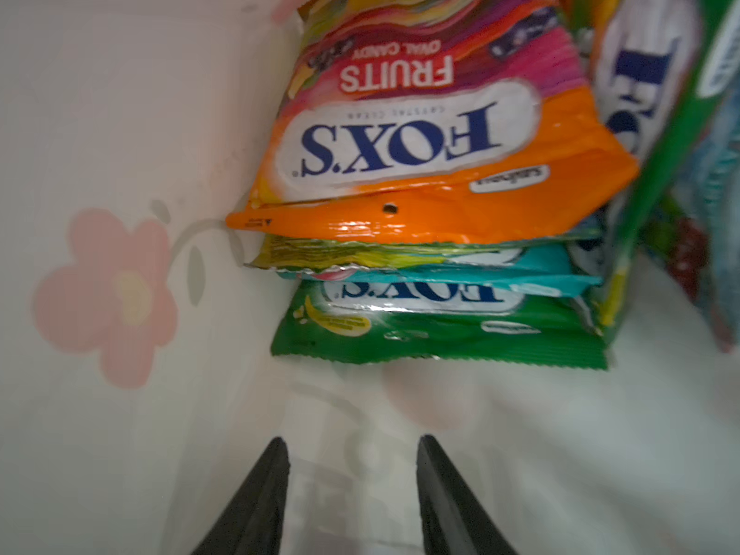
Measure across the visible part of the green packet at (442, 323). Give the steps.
Actual size ≈ 14.8 cm
Opposite edges: (282, 320), (588, 327)
Apparent size = √((588 - 282)² + (327 - 320)²) = 306 px
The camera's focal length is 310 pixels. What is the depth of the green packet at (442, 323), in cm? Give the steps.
Depth = focal length × actual size / apparent size = 310 × 14.8 / 306 = 15.0 cm
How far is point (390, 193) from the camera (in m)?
0.12
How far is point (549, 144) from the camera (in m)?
0.10
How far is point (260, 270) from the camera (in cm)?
16.5
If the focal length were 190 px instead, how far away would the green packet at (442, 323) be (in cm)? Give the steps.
Depth = focal length × actual size / apparent size = 190 × 14.8 / 306 = 9.2 cm
